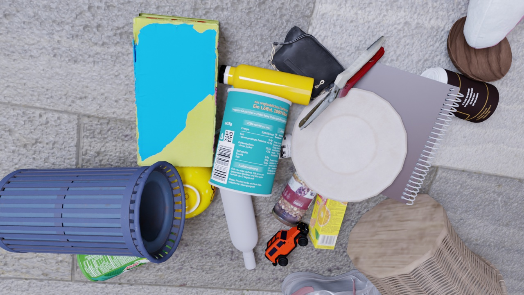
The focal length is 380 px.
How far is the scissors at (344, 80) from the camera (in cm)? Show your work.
Edges: (383, 36), (299, 129)
Real size parallel to the image plane ~ 19.6 cm
Apparent size = sqrt((383 - 299)**2 + (129 - 36)**2) = 125 px
Depth = focal length * real size / apparent size = 380 * 19.6 / 125 = 59.6 cm
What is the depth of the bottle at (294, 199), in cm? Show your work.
Edges: (304, 182), (281, 222)
Real size parallel to the image plane ~ 8.4 cm
Apparent size = sqrt((304 - 281)**2 + (222 - 182)**2) = 46 px
Depth = focal length * real size / apparent size = 380 * 8.4 / 46 = 69.4 cm
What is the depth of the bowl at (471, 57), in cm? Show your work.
Edges: (447, 36), (509, 68)
Real size parallel to the image plane ~ 11.8 cm
Apparent size = sqrt((509 - 447)**2 + (68 - 36)**2) = 70 px
Depth = focal length * real size / apparent size = 380 * 11.8 / 70 = 64.1 cm
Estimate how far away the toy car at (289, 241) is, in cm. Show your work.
Edges: (269, 260), (306, 223)
Real size parallel to the image plane ~ 10.0 cm
Apparent size = sqrt((306 - 269)**2 + (260 - 223)**2) = 52 px
Depth = focal length * real size / apparent size = 380 * 10.0 / 52 = 73.1 cm
